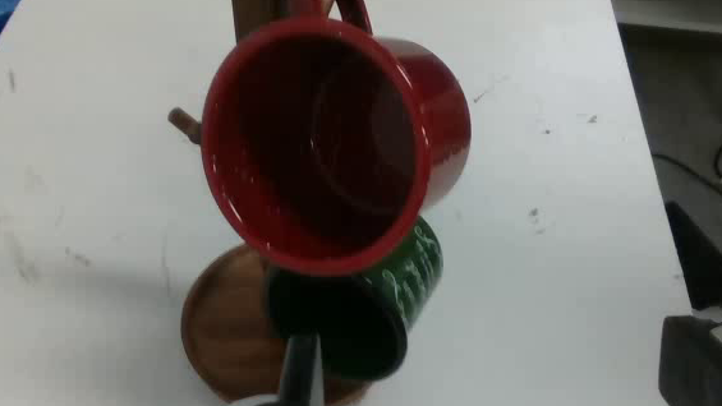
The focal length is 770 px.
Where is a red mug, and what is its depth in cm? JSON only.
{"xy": [337, 125], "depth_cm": 38.6}
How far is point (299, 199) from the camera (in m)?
0.364
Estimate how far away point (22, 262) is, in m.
0.555
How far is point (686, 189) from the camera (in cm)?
149.1
